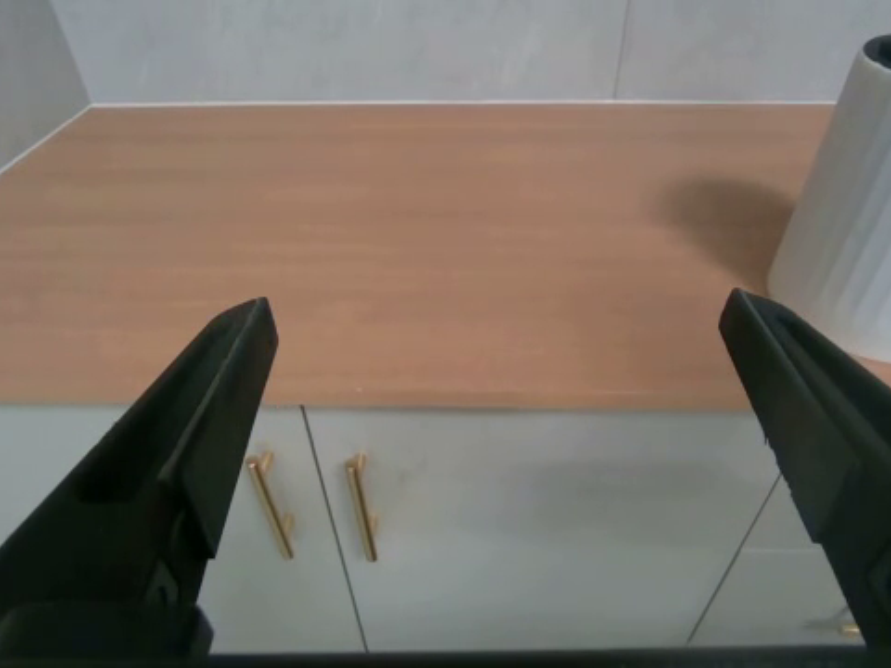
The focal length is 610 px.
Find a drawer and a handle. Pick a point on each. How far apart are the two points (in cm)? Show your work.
Drawer: at (567, 518), depth: about 57.4 cm
Handle: at (279, 526), depth: about 55.6 cm
Gap across the image: about 26.7 cm
Depth gap = 57.4 - 55.6 = 1.8 cm
Total distance = sqrt(gap across the image^2 + depth gap^2) = sqrt(26.7^2 + 1.8^2) = 26.8 cm
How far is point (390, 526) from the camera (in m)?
0.588
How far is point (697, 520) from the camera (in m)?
0.574
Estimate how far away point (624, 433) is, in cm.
47.9
